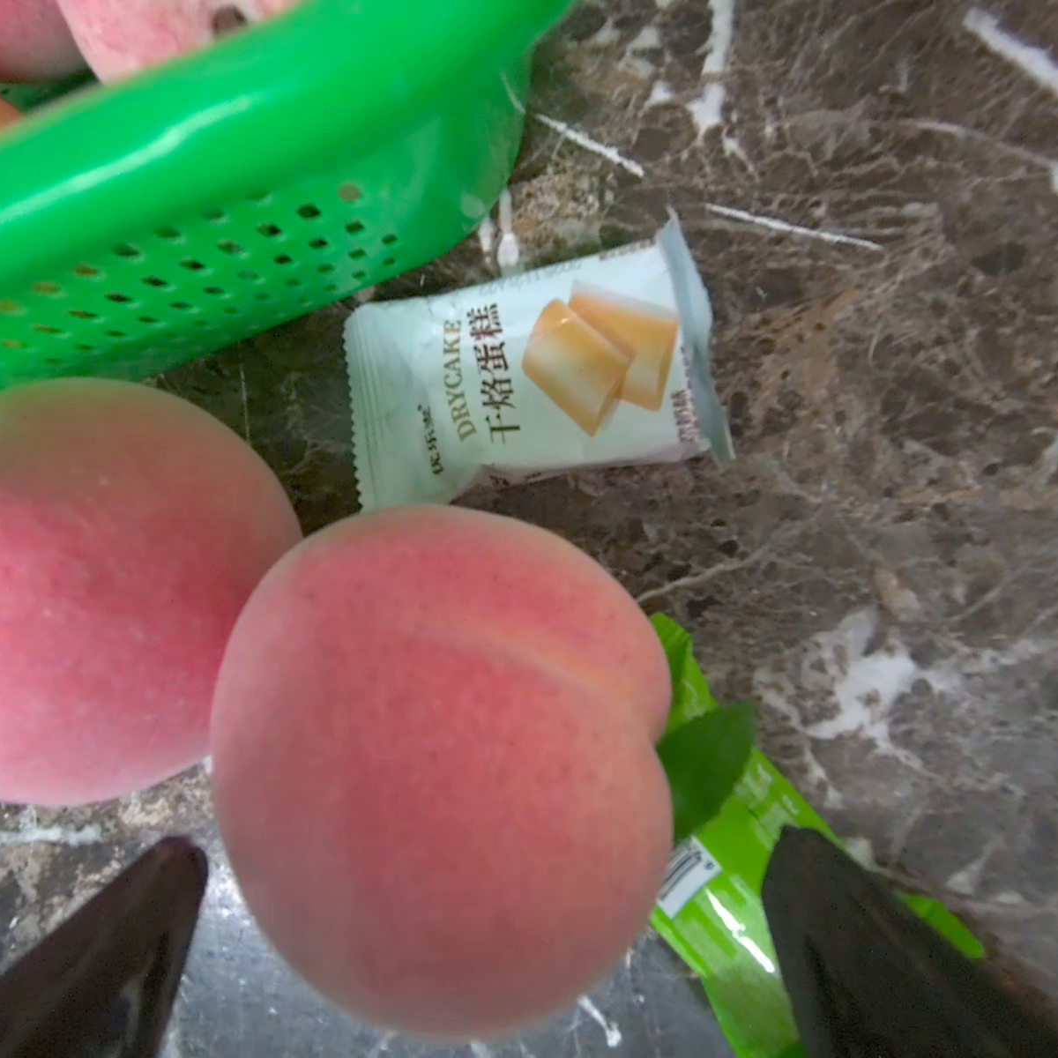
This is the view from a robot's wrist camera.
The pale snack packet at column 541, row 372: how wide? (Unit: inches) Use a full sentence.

The pale snack packet at column 541, row 372 has a width of 1.7 inches.

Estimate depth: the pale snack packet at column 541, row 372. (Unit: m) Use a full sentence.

The range from the camera to the pale snack packet at column 541, row 372 is 0.132 metres.

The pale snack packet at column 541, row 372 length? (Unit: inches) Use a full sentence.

Along its longest axis, the pale snack packet at column 541, row 372 measures 3.3 inches.

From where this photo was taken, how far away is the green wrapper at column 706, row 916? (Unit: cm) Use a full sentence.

In camera coordinates, the green wrapper at column 706, row 916 has a depth of 12.1 centimetres.

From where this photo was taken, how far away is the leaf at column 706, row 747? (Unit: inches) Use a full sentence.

In this image, the depth of the leaf at column 706, row 747 is roughly 4.0 inches.

